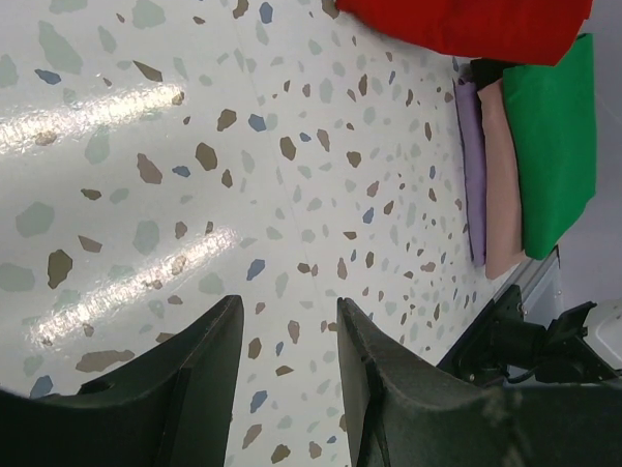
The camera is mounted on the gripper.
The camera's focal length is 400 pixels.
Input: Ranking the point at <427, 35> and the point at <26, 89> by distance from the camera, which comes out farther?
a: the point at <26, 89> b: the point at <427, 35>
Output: b
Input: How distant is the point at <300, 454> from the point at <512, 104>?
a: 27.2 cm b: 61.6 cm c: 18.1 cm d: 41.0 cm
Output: d
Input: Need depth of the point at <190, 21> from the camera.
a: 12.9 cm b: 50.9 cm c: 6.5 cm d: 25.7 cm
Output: d
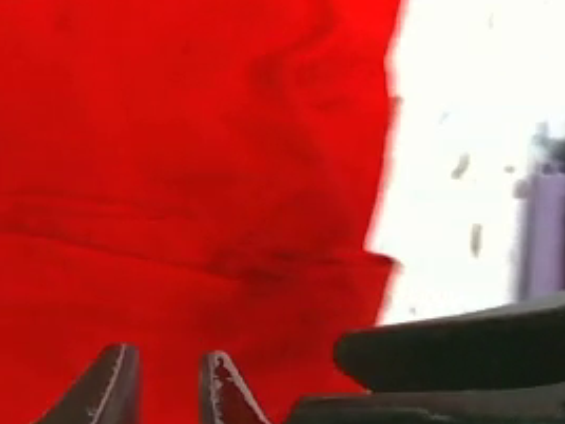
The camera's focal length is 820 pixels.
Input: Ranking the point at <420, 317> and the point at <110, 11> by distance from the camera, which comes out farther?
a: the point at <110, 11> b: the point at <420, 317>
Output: b
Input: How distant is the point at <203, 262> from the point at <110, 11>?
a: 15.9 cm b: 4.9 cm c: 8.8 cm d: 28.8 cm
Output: c
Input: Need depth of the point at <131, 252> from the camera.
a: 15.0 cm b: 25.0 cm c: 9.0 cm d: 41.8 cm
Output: b
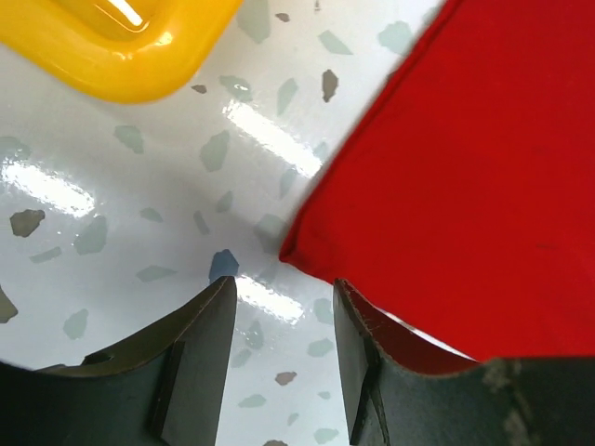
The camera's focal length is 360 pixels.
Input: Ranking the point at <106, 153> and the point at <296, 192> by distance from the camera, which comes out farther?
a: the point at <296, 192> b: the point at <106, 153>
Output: a
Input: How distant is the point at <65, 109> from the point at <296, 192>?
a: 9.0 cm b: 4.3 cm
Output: a
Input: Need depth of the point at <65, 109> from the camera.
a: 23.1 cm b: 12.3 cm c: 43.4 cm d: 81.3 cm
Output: b
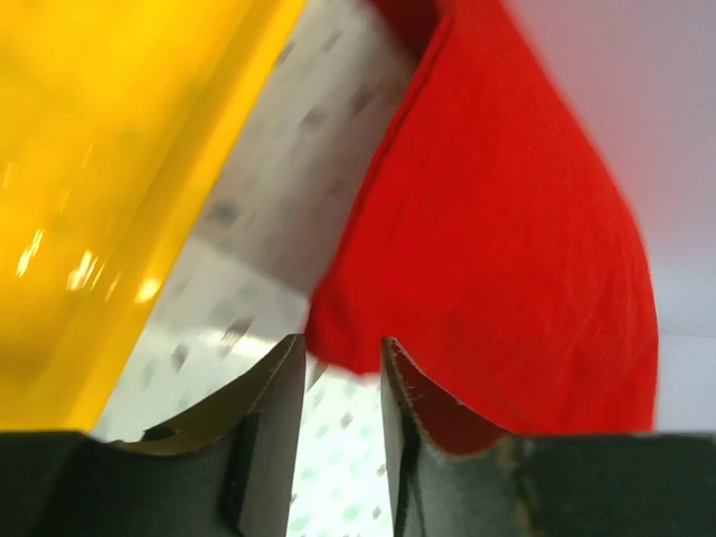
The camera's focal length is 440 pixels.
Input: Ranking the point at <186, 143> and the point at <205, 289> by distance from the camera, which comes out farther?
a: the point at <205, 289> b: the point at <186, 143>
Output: a
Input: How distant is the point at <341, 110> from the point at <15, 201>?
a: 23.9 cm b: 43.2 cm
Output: a
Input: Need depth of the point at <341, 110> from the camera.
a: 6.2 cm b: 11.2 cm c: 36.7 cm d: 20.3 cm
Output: c
